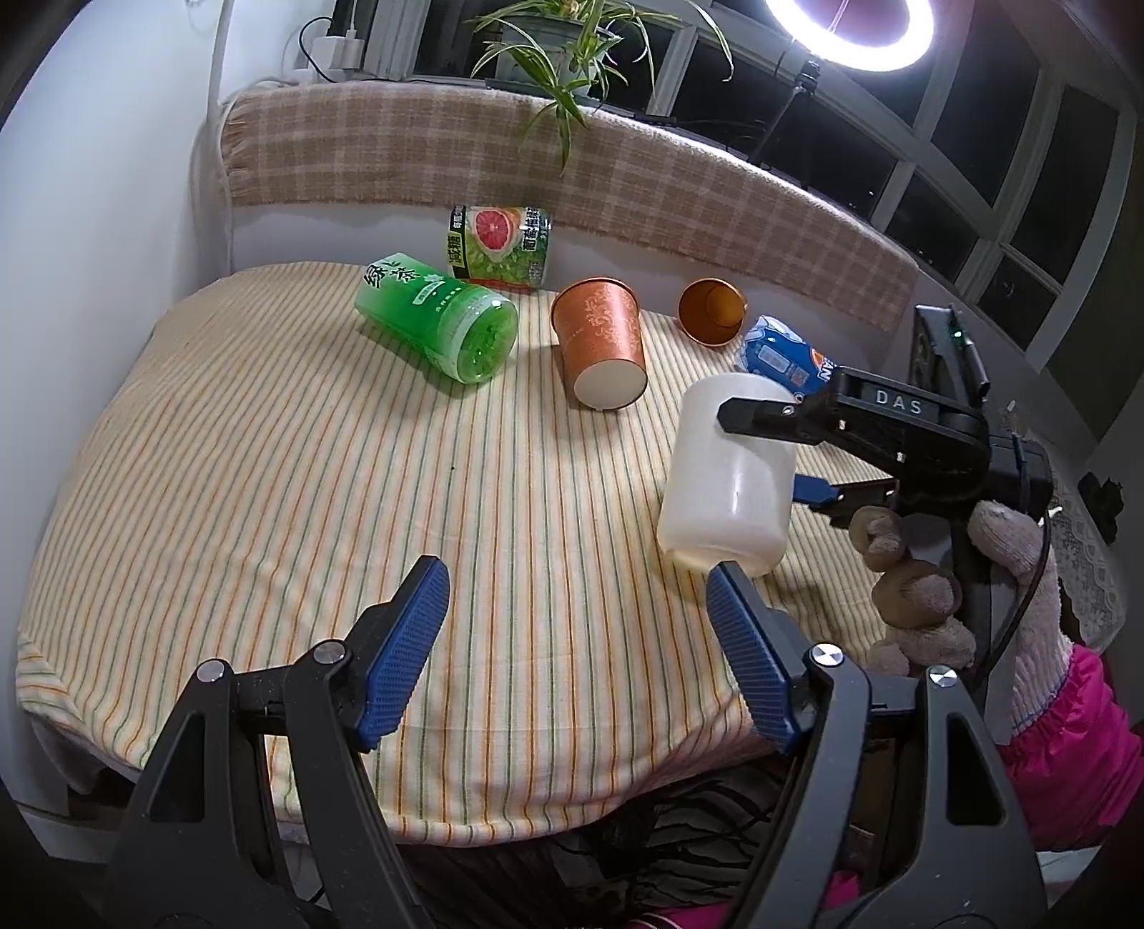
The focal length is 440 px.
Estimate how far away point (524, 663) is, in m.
0.180
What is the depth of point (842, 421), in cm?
15.6
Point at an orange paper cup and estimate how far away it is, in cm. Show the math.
Location: (598, 311)
Edges: (560, 348), (641, 338)
Size in the image = √((641 - 560)² + (348 - 338)²) = 82 px
Actual size ≈ 5.6 cm
Depth = focal length × actual size / size in the image = 440 × 5.6 / 82 = 30.0 cm
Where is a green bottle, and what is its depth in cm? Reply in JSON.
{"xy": [462, 327], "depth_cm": 25.4}
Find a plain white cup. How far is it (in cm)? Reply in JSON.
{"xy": [728, 492], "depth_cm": 18.6}
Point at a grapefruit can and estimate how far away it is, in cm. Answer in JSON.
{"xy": [498, 246], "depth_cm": 36.3}
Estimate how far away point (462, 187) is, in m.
0.371
